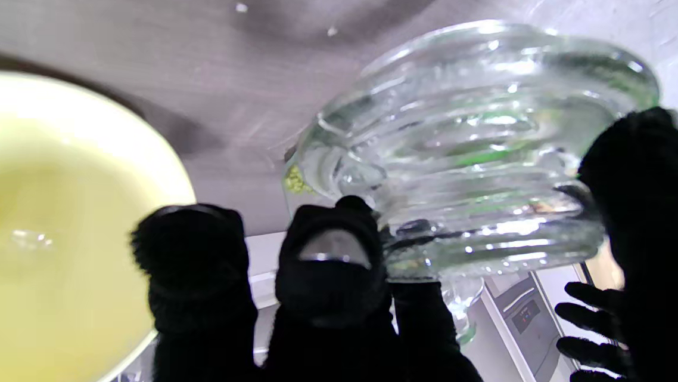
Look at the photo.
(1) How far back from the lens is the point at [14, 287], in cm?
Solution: 14.3 centimetres.
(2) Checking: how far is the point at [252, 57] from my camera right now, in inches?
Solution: 4.9 inches.
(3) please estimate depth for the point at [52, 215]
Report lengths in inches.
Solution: 6.0 inches.
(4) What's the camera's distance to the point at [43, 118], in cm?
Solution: 12.1 centimetres.
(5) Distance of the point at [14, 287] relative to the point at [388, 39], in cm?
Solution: 19.3 centimetres.
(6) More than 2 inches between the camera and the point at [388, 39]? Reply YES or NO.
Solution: YES.
